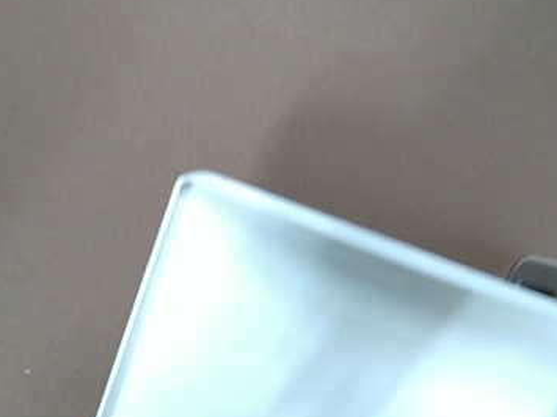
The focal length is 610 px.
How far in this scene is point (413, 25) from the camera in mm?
297

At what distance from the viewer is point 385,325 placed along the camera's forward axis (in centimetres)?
26.7

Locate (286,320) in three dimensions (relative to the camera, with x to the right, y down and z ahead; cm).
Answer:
(0.4, 5.0, 26.9)

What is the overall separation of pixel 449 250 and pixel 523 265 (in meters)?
0.040

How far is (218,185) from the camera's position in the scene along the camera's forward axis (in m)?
0.279

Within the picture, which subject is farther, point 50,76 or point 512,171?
point 512,171

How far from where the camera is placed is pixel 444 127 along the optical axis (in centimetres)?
30.3

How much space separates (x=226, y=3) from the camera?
28.9 cm

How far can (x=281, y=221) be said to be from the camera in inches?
10.65

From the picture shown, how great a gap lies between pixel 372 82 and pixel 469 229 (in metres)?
0.090

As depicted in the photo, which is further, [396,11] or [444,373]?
[396,11]

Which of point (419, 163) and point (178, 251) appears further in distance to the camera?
point (419, 163)

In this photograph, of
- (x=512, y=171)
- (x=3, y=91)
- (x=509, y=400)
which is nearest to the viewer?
(x=509, y=400)

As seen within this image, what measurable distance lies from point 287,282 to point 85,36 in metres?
0.145

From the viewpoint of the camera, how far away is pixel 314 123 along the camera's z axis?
29.7 cm

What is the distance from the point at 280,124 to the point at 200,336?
4.22 inches

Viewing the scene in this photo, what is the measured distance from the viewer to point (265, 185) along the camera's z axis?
0.298m

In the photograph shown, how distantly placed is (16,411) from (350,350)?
168mm

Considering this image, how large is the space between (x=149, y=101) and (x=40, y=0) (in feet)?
0.211

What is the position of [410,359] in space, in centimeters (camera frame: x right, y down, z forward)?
(5.9, 6.8, 26.6)

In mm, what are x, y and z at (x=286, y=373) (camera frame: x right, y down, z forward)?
(4, 75, 271)

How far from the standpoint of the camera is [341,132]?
0.299 meters

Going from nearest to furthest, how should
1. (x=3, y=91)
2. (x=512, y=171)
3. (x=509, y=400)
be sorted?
(x=509, y=400), (x=3, y=91), (x=512, y=171)
